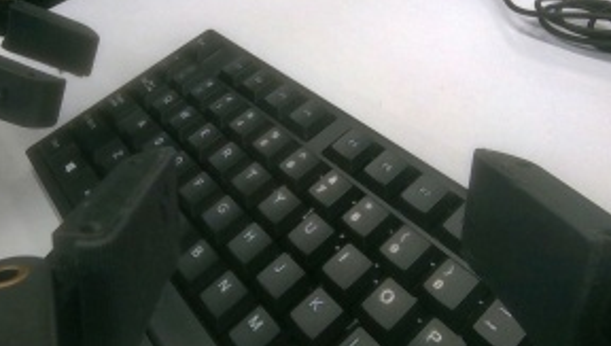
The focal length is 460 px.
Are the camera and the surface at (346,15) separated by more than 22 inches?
No
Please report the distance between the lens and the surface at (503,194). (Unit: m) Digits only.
0.087
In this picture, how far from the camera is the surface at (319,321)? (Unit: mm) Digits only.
152
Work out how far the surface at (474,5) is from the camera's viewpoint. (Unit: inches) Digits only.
11.0
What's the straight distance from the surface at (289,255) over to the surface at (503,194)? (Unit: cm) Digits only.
9.5
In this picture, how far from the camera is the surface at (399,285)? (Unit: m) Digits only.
0.159
